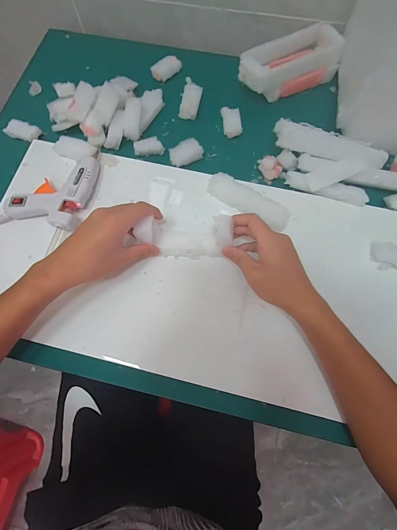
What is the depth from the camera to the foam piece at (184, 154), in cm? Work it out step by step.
Edge pixels: (170, 160), (202, 146)
Actual size parallel to the image plane ≈ 5.6 cm
Apparent size = sqrt((202 - 170)^2 + (160 - 146)^2) = 35 px
Focal length ≈ 270 px
Distance from the camera = focal length * actual size / apparent size = 270 * 5.6 / 35 = 43.2 cm
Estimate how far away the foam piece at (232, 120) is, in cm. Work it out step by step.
Edge pixels: (226, 106), (232, 138)
Actual size parallel to the image plane ≈ 5.5 cm
Apparent size = sqrt((232 - 226)^2 + (138 - 106)^2) = 33 px
Distance from the camera = focal length * actual size / apparent size = 270 * 5.5 / 33 = 45.0 cm
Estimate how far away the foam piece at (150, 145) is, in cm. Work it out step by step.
Edge pixels: (134, 150), (164, 148)
Actual size parallel to the image plane ≈ 4.9 cm
Apparent size = sqrt((164 - 134)^2 + (150 - 148)^2) = 30 px
Distance from the camera = focal length * actual size / apparent size = 270 * 4.9 / 30 = 44.1 cm
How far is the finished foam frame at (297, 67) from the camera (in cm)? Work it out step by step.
Edge pixels: (238, 79), (344, 39)
Actual size parallel to the image plane ≈ 19.4 cm
Apparent size = sqrt((344 - 238)^2 + (79 - 39)^2) = 113 px
Distance from the camera = focal length * actual size / apparent size = 270 * 19.4 / 113 = 46.4 cm
